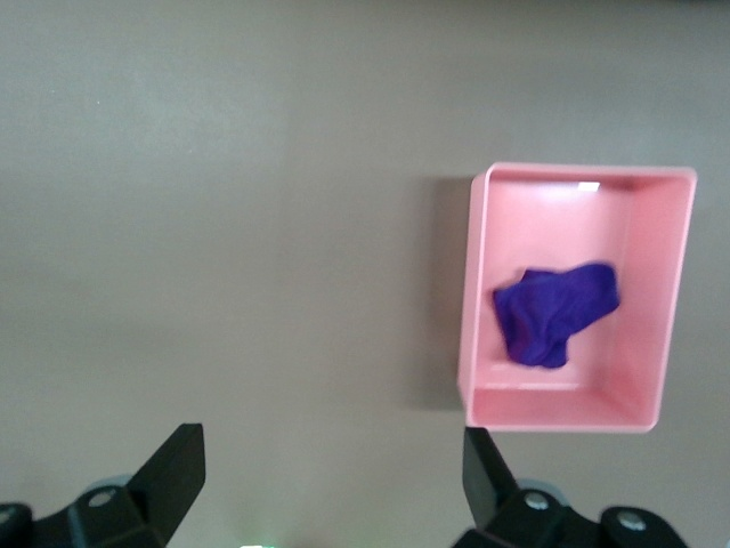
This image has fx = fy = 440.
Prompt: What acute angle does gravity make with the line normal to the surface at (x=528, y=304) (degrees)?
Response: 17°.

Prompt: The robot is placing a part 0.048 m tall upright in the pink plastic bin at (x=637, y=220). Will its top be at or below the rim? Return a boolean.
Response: True

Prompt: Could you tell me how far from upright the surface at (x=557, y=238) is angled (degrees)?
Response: 89°.

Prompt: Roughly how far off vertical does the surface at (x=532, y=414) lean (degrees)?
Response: 3°.

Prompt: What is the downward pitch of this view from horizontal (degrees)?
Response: 79°.

